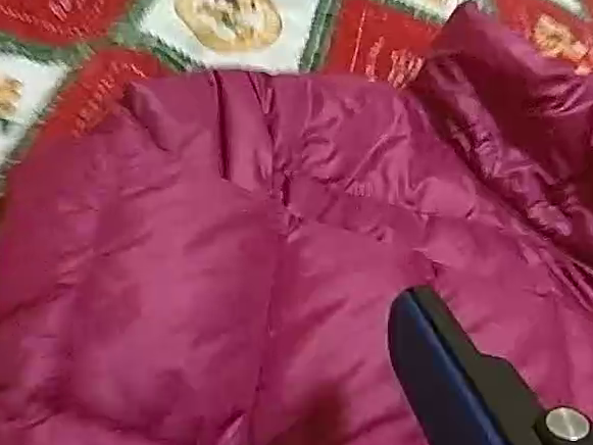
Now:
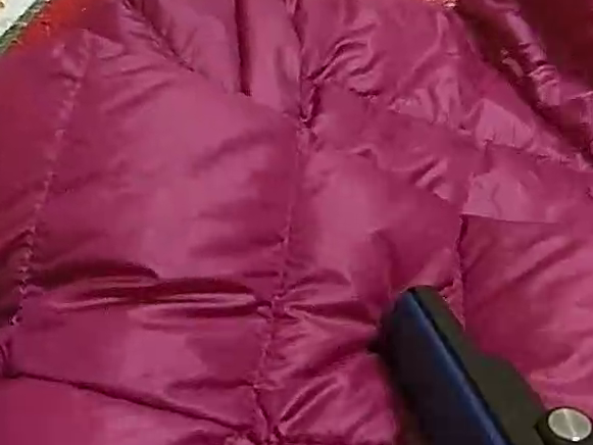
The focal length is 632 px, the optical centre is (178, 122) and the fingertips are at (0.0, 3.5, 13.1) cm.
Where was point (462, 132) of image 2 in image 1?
[409, 207]
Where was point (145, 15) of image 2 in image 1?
[145, 127]
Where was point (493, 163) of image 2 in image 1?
[434, 234]
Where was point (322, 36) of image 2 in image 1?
[291, 131]
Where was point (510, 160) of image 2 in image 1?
[450, 230]
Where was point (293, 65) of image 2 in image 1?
[266, 162]
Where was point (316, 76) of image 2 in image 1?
[286, 167]
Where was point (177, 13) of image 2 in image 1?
[171, 128]
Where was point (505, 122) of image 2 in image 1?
[448, 196]
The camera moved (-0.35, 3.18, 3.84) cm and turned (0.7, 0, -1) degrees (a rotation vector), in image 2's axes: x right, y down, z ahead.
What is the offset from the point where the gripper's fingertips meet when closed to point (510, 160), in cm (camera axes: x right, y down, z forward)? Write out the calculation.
In image 1: (450, 230)
Lens distortion: too large to triangulate
Depth by eye: about 16.0 cm
Right of the camera: about 9.3 cm
Down from the camera: about 1.1 cm
Offset = (right, down, depth) - fingertips = (9.3, 1.1, 16.0) - (0.0, 3.5, 13.1) = (9.3, -2.4, 2.9) cm
Between the fingers? no
